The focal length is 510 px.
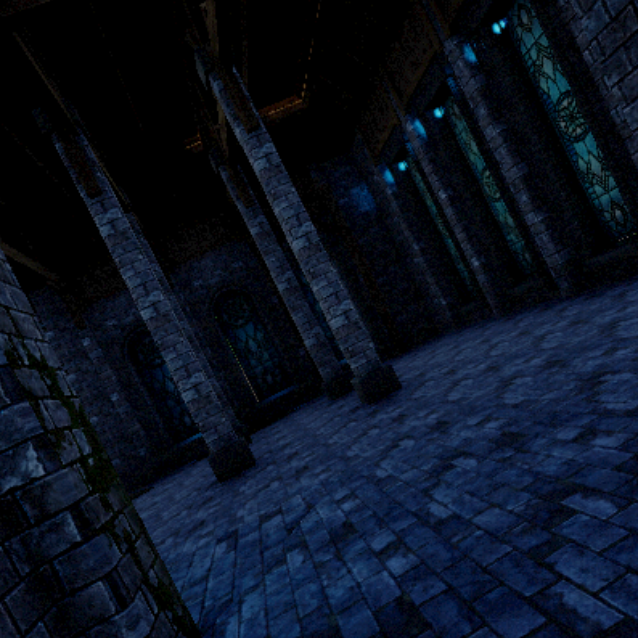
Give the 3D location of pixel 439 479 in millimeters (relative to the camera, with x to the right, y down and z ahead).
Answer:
(931, 1245, 3837)

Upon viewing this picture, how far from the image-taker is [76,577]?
92.9 inches

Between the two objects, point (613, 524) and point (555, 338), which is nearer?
point (613, 524)

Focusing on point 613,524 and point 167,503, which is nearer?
point 613,524

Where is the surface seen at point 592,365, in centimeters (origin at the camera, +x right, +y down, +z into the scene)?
(264, 46, 488)

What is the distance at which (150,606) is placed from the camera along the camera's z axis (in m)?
2.60

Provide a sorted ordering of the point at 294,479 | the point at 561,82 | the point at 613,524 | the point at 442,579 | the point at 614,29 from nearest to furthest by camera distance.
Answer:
the point at 613,524
the point at 442,579
the point at 614,29
the point at 294,479
the point at 561,82

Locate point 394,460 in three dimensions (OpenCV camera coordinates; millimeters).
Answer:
(754, 1414, 4972)

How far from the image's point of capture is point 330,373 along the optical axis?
1353 centimetres

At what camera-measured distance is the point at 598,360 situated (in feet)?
16.2

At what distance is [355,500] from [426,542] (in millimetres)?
1461

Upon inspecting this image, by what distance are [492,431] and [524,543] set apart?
2.04 meters

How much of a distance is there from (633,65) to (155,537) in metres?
7.40

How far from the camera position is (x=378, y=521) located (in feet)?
11.8

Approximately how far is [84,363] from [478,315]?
40.2 ft

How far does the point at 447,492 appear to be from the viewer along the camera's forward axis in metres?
3.51

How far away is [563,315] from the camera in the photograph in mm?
8686

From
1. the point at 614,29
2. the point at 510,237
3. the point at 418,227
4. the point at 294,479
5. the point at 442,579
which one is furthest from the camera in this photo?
the point at 418,227

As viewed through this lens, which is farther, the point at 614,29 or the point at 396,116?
the point at 396,116

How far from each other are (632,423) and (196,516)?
5752mm

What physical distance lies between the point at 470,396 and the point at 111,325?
13.4m

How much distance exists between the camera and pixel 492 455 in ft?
12.5

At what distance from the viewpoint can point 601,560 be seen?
2.01 meters
